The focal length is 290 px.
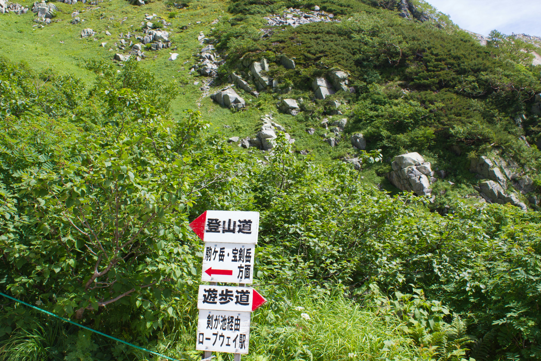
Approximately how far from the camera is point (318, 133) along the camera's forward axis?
18781 millimetres

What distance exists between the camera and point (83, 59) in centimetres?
2191

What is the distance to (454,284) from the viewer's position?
431 cm

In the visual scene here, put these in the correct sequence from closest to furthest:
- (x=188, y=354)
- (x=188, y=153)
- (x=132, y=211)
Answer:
(x=132, y=211)
(x=188, y=354)
(x=188, y=153)

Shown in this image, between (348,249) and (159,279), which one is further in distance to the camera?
(348,249)

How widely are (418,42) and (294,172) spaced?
2511cm

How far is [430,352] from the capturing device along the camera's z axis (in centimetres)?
315

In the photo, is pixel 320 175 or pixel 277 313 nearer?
pixel 277 313

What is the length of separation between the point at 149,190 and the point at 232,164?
2038mm

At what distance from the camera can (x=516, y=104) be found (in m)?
18.9

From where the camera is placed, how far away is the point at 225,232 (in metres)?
2.78

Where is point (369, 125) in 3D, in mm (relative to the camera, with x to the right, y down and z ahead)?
(6325, -3492, 18281)

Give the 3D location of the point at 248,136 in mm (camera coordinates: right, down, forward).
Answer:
(-1338, -2697, 17656)

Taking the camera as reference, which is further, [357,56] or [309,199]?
[357,56]

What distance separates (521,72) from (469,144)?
31.3ft

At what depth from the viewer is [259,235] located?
5020 millimetres

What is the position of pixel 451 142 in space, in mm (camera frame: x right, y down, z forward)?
(10597, -2236, 16797)

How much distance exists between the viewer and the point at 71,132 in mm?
5219

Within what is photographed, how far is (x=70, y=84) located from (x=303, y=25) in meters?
24.4

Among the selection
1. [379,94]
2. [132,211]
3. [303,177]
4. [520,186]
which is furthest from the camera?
[379,94]

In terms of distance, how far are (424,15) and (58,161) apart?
4731cm

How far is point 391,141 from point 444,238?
1350 centimetres

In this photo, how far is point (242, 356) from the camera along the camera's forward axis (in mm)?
3111
